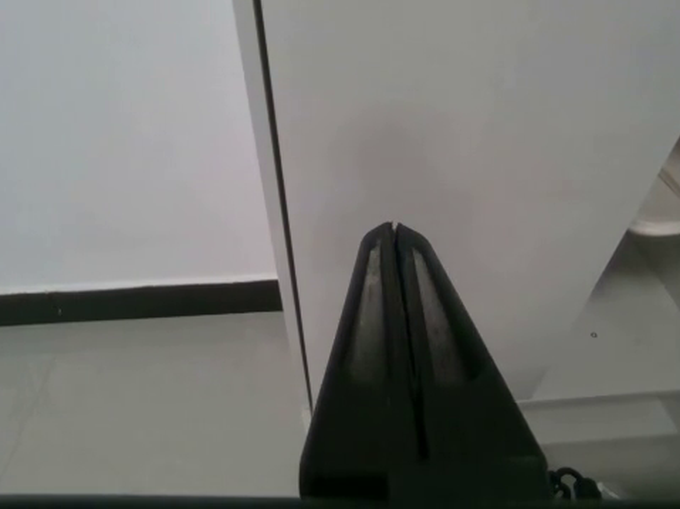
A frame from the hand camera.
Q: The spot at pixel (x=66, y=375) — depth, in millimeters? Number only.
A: 653
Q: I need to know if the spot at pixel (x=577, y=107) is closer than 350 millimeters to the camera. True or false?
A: True
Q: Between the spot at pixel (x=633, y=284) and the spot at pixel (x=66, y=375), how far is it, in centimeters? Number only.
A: 77.1
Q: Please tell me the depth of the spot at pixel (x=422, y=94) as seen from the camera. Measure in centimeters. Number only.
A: 21.4
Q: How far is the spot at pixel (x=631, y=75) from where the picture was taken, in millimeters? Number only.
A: 217
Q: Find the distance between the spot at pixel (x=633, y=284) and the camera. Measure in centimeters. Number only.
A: 57.7
